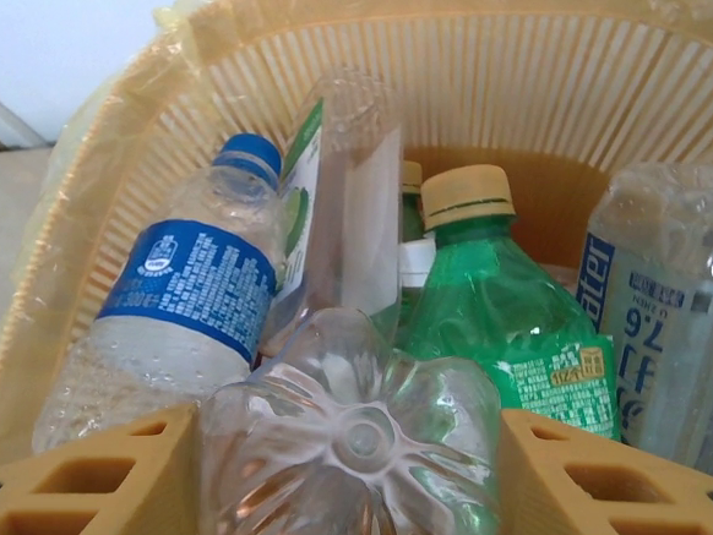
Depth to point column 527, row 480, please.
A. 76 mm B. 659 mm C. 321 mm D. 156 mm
A. 76 mm
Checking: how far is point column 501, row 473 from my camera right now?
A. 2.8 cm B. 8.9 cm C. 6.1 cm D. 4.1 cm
B. 8.9 cm
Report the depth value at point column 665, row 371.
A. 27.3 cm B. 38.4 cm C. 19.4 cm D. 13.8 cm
D. 13.8 cm
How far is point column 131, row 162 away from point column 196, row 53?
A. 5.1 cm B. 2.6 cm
A. 5.1 cm
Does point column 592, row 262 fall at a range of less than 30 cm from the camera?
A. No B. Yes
B. Yes
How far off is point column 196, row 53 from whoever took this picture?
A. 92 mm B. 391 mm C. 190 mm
C. 190 mm
